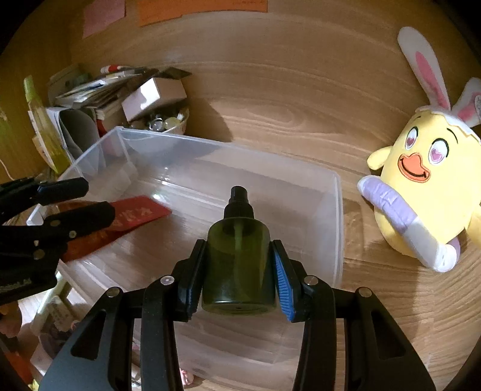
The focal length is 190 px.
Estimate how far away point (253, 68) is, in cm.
20.1
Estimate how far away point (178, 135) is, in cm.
16.9
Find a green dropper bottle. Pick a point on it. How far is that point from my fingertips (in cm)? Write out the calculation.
Where the fingertips would meet: at (238, 251), depth: about 12.9 cm
Green dropper bottle: at (239, 285), depth: about 8.3 cm
Ahead = object depth - fingertip depth = 8.3 - 12.9 = -4.6 cm
Right of the fingertips: about 0.0 cm
Down from the fingertips: about 0.5 cm
Straight-line distance = sqrt(ahead^2 + right^2 + down^2) = sqrt((-4.6)^2 + 0.0^2 + 0.5^2) = 4.6 cm
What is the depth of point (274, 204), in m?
0.194
